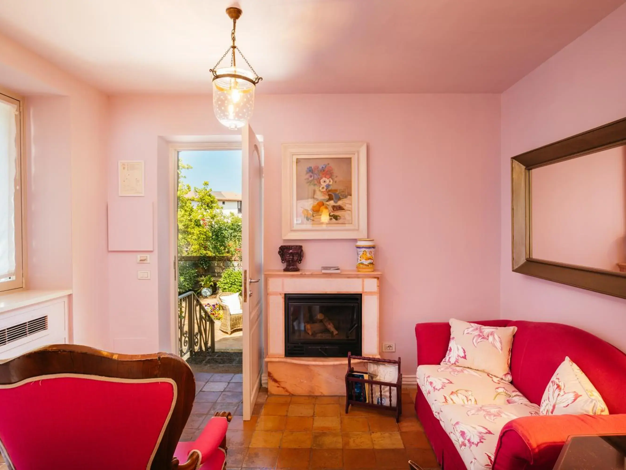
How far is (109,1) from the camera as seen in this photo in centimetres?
186

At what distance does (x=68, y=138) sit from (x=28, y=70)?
528 millimetres

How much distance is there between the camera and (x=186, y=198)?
3.49 m

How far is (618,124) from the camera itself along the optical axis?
1.69m

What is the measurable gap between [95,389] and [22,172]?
8.73 feet

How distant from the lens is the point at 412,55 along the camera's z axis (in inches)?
92.3

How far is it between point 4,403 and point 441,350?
2.48 metres

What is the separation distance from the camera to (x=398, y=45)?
2.21m

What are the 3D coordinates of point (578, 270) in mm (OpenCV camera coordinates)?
(1687, 226, 1972)

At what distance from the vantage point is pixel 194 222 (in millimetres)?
3528

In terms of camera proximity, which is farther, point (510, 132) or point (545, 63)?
point (510, 132)

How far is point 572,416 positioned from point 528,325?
1.05 metres

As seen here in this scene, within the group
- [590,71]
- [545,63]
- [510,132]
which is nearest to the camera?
[590,71]

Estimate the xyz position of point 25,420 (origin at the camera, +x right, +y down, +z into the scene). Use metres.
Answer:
(-0.85, 0.55, 1.00)

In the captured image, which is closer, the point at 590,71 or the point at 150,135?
the point at 590,71

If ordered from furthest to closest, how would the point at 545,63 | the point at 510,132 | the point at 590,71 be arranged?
the point at 510,132 > the point at 545,63 > the point at 590,71

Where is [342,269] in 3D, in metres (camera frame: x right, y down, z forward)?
(0.29, 0.33, 3.08)

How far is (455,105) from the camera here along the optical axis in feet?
9.84

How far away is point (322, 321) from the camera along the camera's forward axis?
9.87 feet

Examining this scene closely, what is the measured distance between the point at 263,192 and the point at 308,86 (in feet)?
3.44

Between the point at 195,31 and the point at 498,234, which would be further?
the point at 498,234

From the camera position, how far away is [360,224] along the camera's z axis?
3.04m

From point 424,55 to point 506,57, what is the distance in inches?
24.8
